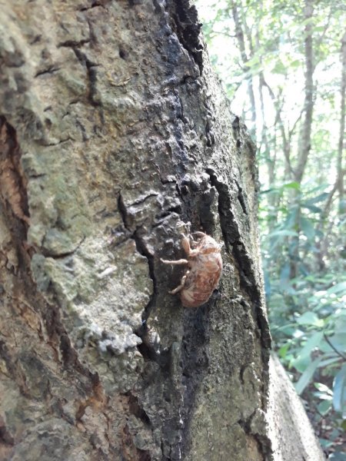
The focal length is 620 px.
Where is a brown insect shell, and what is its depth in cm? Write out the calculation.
Pixel: (201, 271)
Edge pixels: (193, 306), (210, 236)
Apparent size = √((210 - 193)² + (306 - 236)²) = 72 px
Real size ≈ 2.9 cm
Distance from the camera = focal length × real size / apparent size = 620 × 2.9 / 72 = 25.0 cm
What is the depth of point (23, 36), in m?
0.213
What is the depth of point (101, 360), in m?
0.222
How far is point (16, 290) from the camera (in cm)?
22.7
